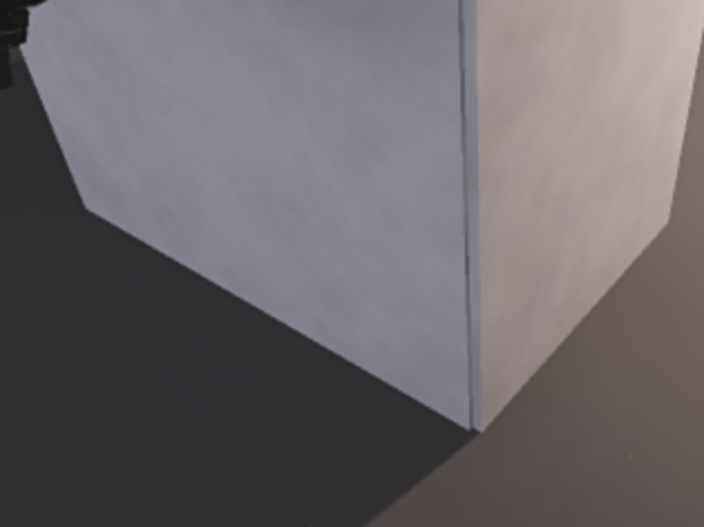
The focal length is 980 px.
Tell me: the spot at (284, 206) or the spot at (673, 217), which is nearer the camera? Return JSON.
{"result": "spot at (284, 206)"}

Tell me: the spot at (148, 253) or the spot at (110, 81), which is nearer the camera? Return JSON.
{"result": "spot at (110, 81)"}

What distance is the spot at (244, 295) from the camera at in inches? Return JSON.
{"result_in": 30.0}

What's the spatial distance between the spot at (202, 202) and the spot at (110, 81) in inches? Return JSON.
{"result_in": 3.8}

Report the depth value at the spot at (195, 253). I need it in inches. Return JSON.
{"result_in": 30.4}

How far from the camera would you say the spot at (202, 202) is in inches? Return JSON.
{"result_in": 28.1}

